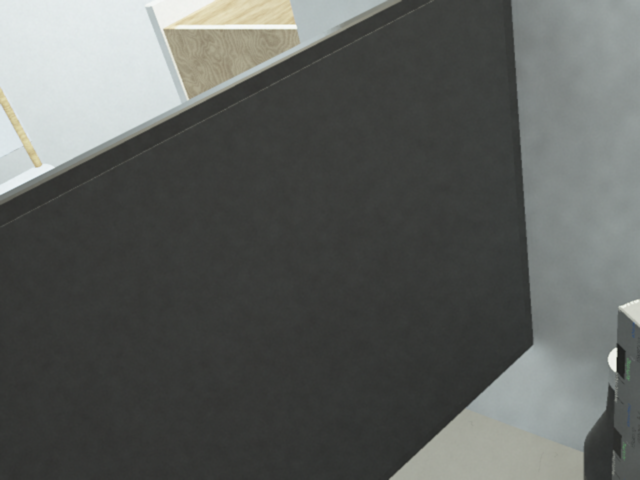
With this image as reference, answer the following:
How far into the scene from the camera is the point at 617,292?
490 mm

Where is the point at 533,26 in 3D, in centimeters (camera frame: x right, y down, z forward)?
(13.3, -13.3, 40.8)

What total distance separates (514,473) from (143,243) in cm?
47.2

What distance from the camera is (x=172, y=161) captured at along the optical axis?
11.58 inches

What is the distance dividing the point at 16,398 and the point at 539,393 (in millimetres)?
474

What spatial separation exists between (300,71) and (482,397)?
1.496 feet

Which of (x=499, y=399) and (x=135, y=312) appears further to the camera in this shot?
(x=499, y=399)

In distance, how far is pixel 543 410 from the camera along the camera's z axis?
62.1 centimetres

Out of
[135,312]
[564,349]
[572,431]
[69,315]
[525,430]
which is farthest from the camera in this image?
[525,430]

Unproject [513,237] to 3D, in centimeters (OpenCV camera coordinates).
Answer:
(14.5, -0.2, 49.1)

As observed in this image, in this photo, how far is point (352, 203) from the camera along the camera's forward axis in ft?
1.226

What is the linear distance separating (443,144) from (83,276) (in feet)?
0.752

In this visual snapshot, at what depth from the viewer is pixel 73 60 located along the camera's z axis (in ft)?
9.269

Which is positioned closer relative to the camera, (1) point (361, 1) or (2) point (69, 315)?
(2) point (69, 315)

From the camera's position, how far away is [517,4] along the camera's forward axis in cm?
40.6

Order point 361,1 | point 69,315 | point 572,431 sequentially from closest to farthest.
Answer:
point 69,315 < point 361,1 < point 572,431

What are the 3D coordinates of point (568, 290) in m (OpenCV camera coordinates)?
(0.196, 0.040, 0.517)

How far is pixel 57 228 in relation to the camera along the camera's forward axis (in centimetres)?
27.1

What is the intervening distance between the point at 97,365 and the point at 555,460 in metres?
0.481

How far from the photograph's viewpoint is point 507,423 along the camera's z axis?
2.187 ft

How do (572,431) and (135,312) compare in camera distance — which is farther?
(572,431)

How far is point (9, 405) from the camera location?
0.284 m

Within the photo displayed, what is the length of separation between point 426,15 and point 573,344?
321mm
